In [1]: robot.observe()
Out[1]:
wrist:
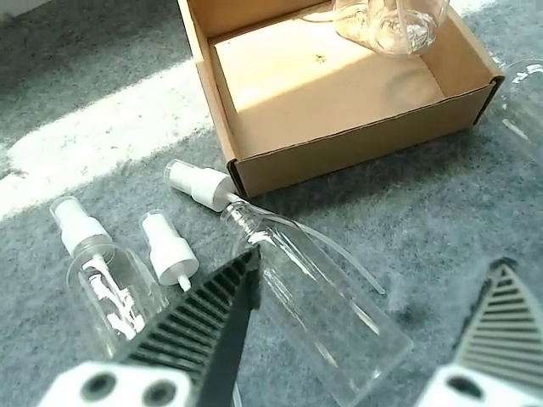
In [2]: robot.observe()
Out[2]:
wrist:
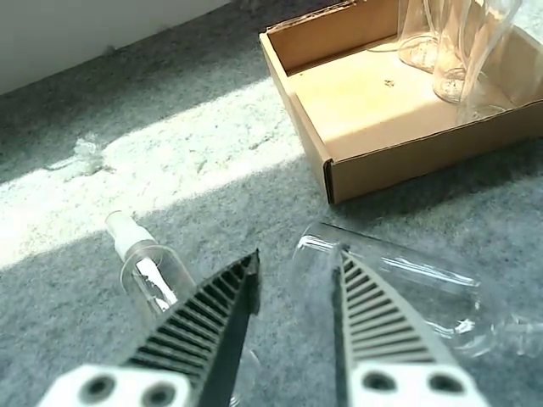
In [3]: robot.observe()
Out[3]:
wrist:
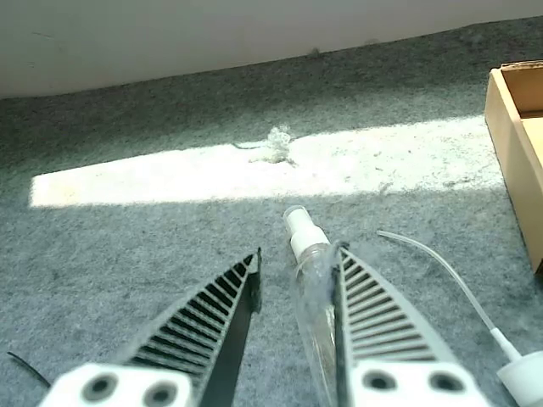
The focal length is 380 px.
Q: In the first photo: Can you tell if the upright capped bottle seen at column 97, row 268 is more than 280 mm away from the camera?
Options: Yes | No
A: No
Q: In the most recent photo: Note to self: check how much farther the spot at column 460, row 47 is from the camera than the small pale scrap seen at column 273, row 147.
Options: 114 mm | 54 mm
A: 54 mm
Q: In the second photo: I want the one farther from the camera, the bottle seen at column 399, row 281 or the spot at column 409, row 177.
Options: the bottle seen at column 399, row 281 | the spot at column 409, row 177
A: the spot at column 409, row 177
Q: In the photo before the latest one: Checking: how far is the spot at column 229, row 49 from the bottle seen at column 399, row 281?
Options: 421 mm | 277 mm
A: 277 mm
